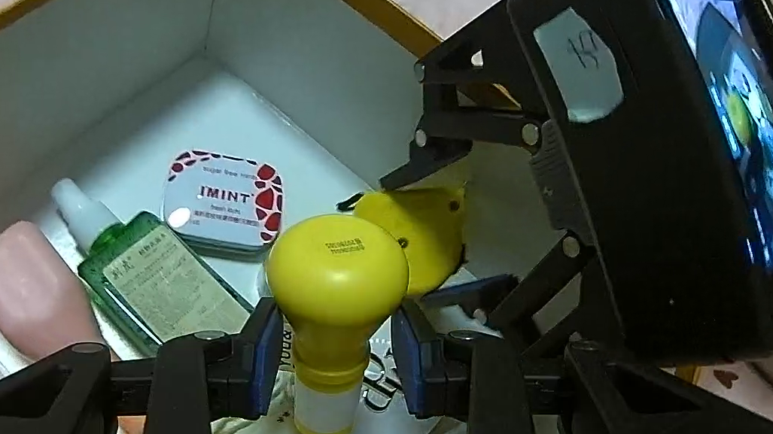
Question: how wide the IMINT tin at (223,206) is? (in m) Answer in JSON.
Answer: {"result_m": 0.060}

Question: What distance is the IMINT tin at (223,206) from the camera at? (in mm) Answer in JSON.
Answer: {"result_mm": 266}

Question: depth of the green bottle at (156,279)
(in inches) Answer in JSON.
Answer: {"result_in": 8.8}

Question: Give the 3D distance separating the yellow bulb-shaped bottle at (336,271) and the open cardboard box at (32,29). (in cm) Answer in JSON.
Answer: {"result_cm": 15.1}

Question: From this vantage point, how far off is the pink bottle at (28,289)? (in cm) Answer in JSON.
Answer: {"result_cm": 19.1}

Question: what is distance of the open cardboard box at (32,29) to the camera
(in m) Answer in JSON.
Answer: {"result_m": 0.187}

